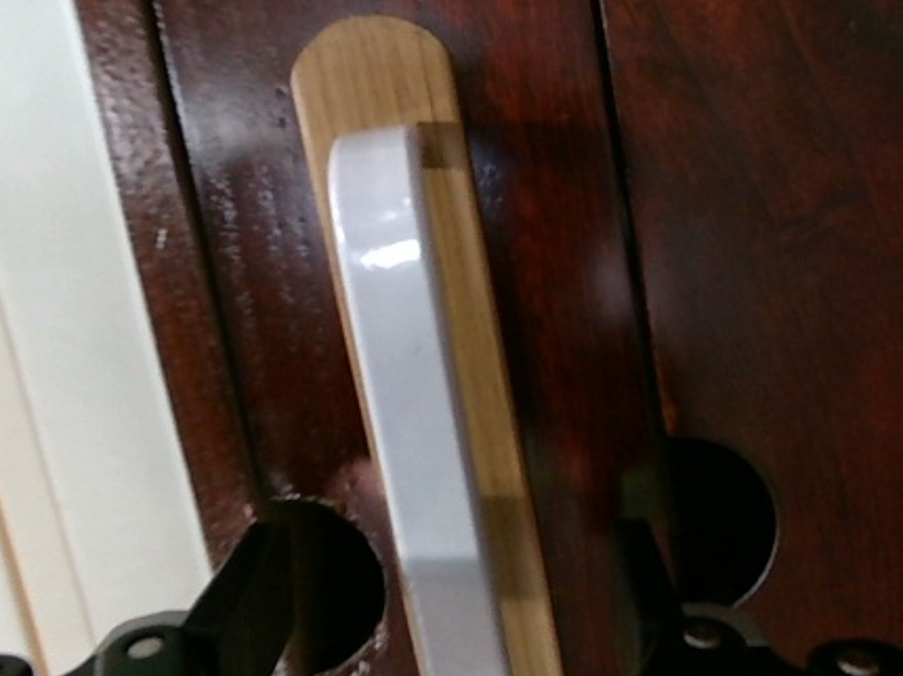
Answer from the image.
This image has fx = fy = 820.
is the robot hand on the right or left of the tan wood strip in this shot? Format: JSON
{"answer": "right"}
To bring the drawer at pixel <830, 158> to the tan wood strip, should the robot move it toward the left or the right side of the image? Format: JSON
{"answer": "left"}
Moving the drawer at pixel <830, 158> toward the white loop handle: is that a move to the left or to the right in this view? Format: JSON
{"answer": "left"}
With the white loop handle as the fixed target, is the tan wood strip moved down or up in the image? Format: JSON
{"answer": "down"}
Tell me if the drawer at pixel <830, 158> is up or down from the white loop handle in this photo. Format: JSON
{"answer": "up"}
